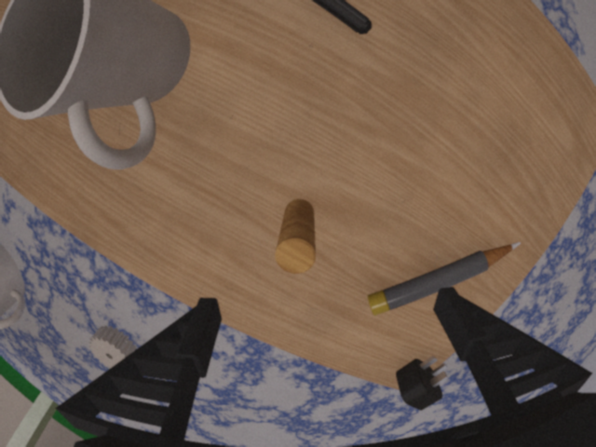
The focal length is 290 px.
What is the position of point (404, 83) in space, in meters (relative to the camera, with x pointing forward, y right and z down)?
(0.161, 0.067, -0.088)

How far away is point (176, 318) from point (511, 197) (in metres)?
0.308

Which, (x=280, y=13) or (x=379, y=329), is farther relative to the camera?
(x=379, y=329)

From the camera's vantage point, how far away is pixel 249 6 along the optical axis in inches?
5.69

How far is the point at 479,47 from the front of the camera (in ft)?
0.476

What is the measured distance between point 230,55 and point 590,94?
0.298m

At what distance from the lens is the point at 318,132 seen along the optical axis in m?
0.176

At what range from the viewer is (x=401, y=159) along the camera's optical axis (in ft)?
0.592

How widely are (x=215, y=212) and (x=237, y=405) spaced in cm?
25.2

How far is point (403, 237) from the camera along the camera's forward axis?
0.203m

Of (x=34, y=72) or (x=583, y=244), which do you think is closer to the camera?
(x=34, y=72)

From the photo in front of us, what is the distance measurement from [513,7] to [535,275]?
0.778 feet

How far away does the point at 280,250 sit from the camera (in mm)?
140

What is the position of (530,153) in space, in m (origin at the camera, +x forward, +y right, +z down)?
(0.170, 0.180, -0.054)

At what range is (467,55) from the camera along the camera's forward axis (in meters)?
0.149

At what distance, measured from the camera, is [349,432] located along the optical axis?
324mm
